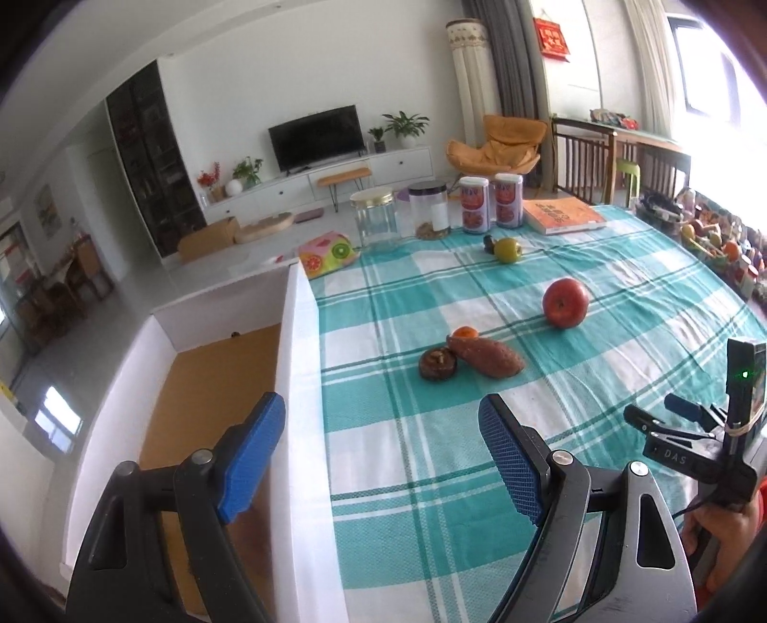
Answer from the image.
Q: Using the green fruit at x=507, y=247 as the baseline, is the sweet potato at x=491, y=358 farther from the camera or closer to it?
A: Closer
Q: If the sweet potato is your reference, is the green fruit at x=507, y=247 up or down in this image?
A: Up
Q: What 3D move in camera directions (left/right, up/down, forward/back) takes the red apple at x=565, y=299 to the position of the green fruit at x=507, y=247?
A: 0.5 in left; 4.0 in up; 6.1 in forward
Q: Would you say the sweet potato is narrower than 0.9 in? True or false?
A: False
